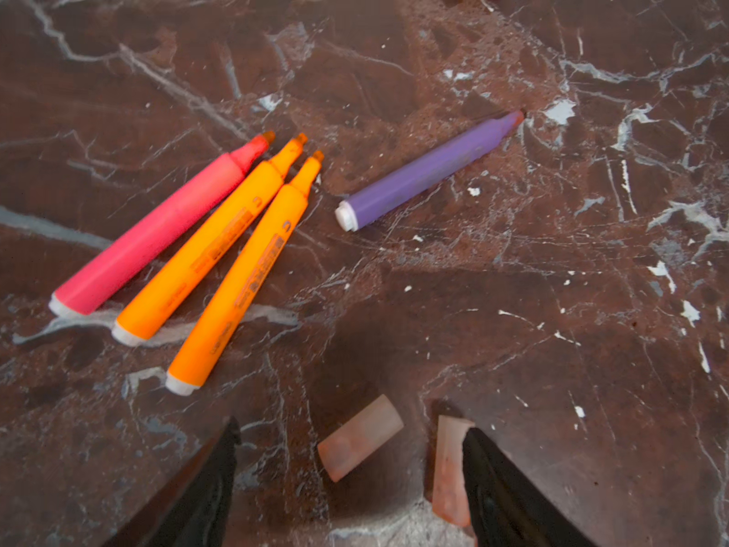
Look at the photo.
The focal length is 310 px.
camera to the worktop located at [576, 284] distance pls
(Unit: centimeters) 16.8
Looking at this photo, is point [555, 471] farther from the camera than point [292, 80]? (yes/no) no
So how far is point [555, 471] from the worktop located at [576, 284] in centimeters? 8.6
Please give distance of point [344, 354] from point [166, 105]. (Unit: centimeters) 15.9
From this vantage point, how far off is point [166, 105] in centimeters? 16.4
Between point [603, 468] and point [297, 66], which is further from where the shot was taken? point [297, 66]
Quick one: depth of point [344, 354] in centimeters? 14.6
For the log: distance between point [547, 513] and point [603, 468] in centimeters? 11.8
